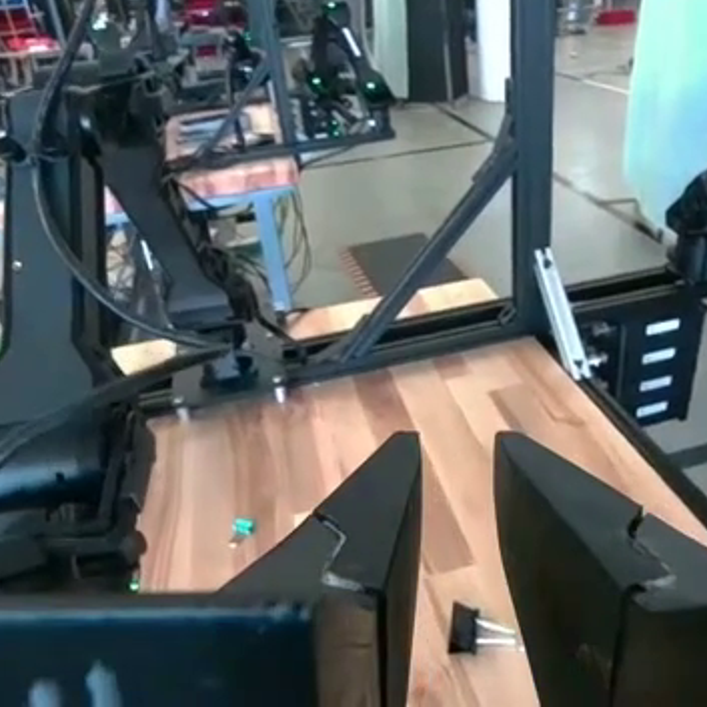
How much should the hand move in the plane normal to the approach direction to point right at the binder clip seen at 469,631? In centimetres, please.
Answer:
You'd move 3.1cm to the right and 28.0cm down.
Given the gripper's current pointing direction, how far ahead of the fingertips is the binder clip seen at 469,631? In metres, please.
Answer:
Roughly 0.259m.
